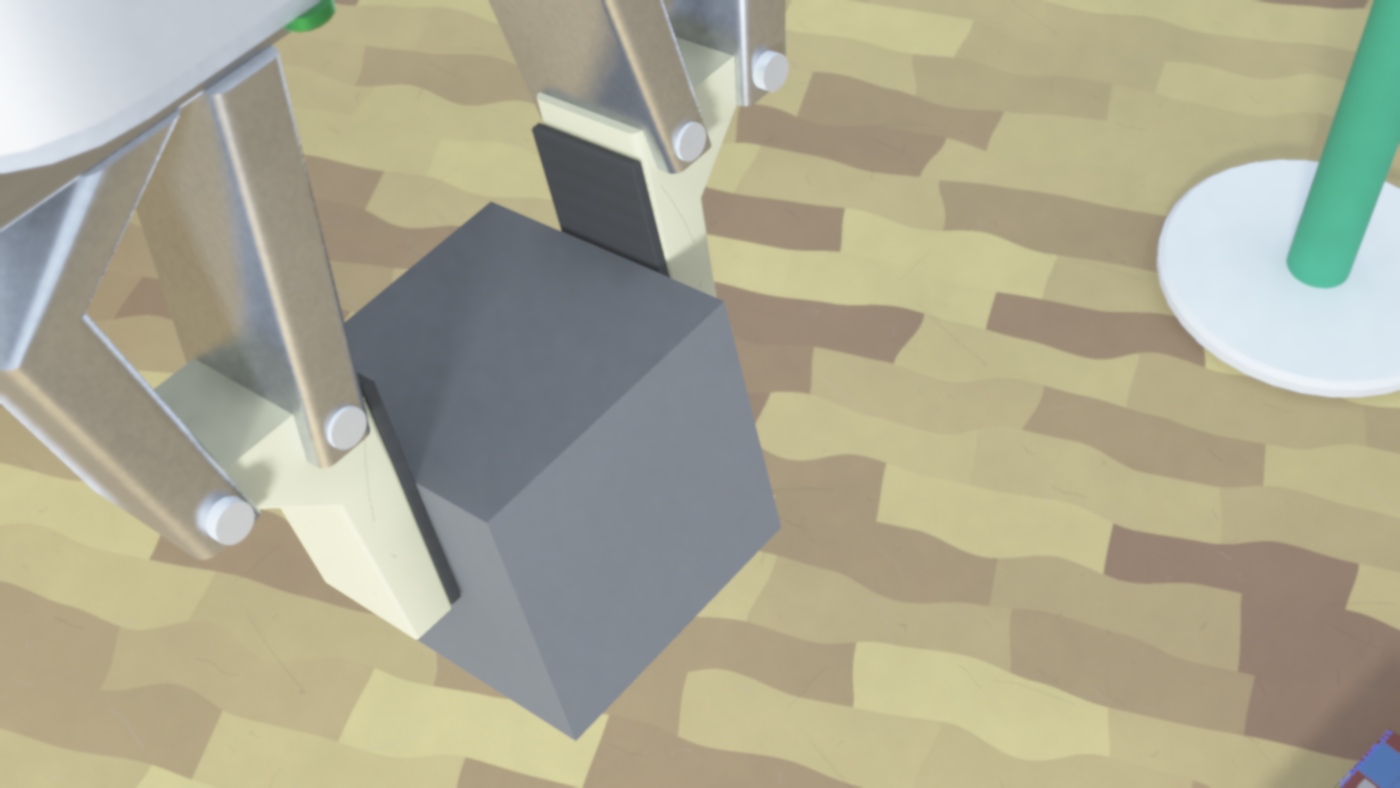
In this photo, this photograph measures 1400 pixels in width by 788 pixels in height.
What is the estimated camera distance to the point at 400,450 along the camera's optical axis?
0.676 feet

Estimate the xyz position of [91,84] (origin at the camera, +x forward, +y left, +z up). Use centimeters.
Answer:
(14.7, 4.6, 2.3)

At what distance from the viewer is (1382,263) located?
70.8 centimetres

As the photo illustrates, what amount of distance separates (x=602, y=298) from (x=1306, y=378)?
50.0 centimetres

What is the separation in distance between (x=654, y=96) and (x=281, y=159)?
1.97 inches

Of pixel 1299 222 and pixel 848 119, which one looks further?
pixel 848 119

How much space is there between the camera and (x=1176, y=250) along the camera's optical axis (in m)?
0.71

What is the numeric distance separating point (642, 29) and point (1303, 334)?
527 mm

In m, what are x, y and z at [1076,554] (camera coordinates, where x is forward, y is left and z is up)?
(0.636, -0.123, -0.053)

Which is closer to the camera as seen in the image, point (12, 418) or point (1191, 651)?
point (1191, 651)

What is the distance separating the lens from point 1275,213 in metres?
0.72

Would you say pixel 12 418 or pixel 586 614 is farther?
pixel 12 418

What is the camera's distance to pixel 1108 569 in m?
0.63

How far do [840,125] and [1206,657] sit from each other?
0.27 m

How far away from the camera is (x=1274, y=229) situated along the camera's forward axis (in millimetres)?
719

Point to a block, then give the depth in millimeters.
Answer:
[566, 454], 209 millimeters

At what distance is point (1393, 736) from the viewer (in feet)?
1.86

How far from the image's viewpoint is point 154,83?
5.93 inches
